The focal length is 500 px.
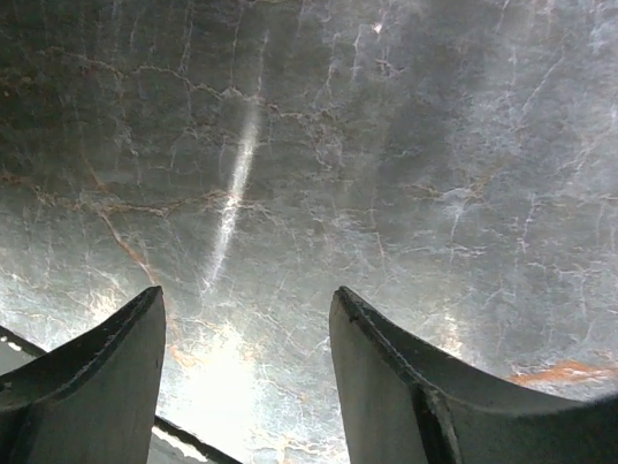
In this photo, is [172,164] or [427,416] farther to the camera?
[172,164]

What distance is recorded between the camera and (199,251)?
0.663ft

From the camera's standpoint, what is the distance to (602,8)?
0.453 ft

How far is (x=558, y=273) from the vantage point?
0.16m

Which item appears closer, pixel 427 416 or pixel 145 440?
pixel 427 416

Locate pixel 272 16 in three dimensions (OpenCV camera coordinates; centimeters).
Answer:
(-1.3, -7.1, 16.5)

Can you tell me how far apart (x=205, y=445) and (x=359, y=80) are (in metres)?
0.18

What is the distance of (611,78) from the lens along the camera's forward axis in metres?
0.14

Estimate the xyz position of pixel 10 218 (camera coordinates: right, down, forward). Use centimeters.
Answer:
(-15.0, -0.7, 23.5)

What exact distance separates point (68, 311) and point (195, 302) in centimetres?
7.9

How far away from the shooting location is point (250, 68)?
17.3cm

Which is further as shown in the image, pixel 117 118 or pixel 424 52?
pixel 117 118

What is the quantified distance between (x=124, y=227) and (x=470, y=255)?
0.459ft

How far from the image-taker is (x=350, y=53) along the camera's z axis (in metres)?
0.16

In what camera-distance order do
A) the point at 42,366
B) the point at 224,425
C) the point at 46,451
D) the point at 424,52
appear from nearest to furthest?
the point at 46,451 → the point at 42,366 → the point at 424,52 → the point at 224,425

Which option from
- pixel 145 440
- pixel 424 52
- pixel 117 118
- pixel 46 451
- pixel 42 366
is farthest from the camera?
pixel 117 118

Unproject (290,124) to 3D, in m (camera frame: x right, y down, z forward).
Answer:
(-0.007, -0.037, 0.174)

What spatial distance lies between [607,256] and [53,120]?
213 mm

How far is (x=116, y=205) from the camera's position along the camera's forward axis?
0.21 m

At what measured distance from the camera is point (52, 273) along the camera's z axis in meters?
0.23

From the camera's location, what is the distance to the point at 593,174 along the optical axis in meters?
0.15

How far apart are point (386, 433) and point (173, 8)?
0.517 ft
